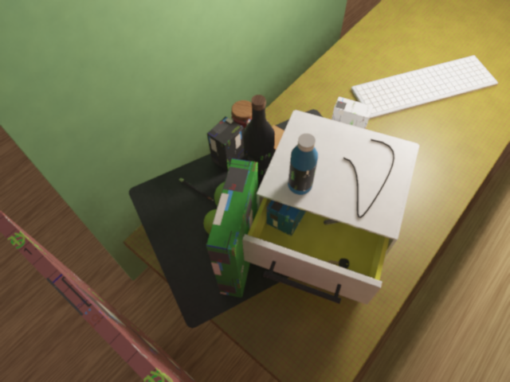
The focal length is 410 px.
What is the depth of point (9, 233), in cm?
64.1
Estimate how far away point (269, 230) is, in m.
0.90
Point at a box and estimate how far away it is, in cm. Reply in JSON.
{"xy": [225, 142], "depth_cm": 103.0}
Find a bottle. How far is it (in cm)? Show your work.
Location: (259, 138)
Endpoints: (243, 141), (274, 141)
Apparent size = 274 - 243 = 31 px
True size ≈ 7.2 cm
Distance = focal length * true size / apparent size = 410 * 7.2 / 31 = 95.2 cm
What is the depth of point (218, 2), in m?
1.27
